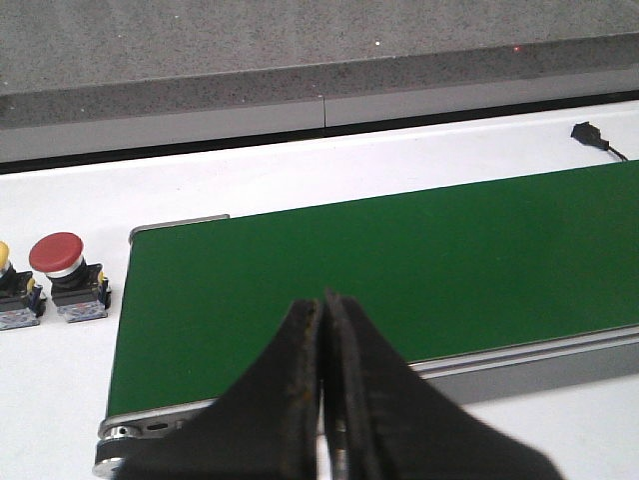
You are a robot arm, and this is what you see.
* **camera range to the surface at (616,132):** 56.2 centimetres
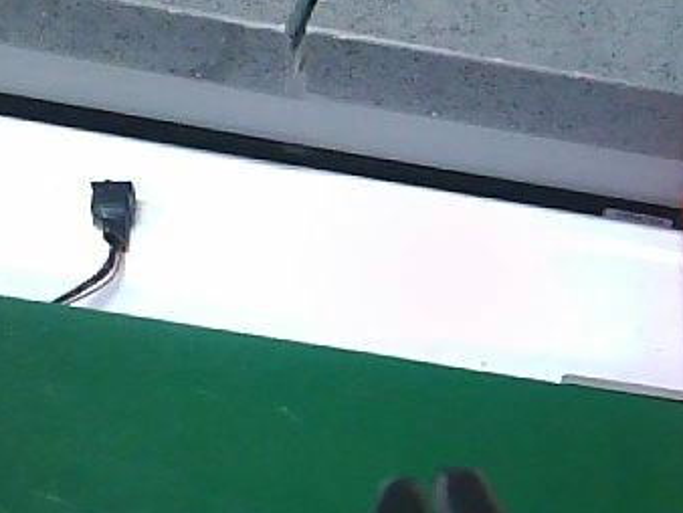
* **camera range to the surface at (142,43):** 51.6 centimetres
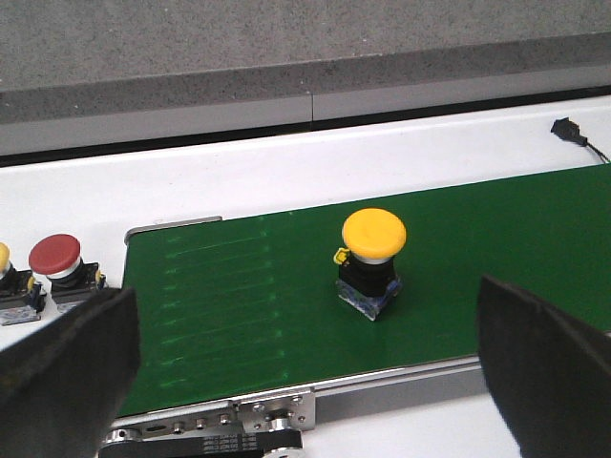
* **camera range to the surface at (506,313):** 9.1 centimetres
